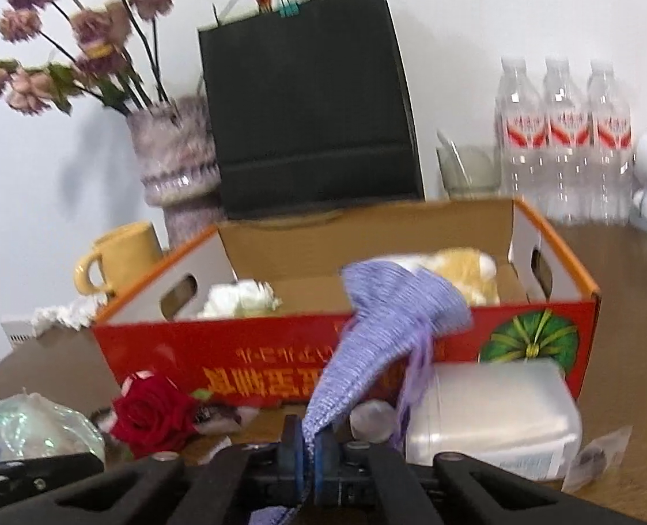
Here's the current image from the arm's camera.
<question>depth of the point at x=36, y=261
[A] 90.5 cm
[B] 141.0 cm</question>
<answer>A</answer>
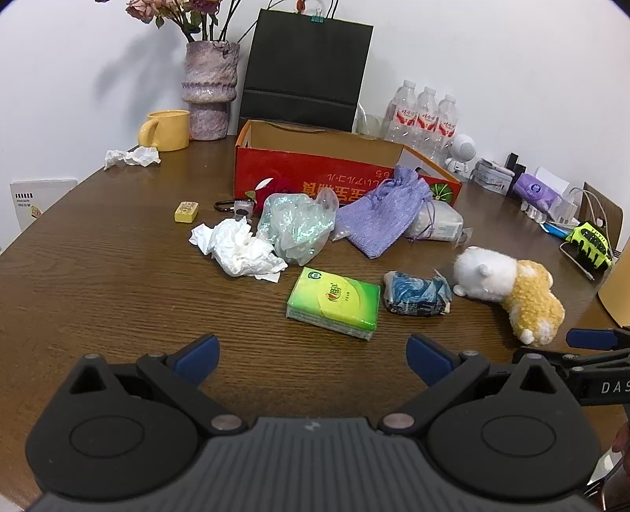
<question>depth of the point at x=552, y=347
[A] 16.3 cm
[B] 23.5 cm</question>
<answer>B</answer>
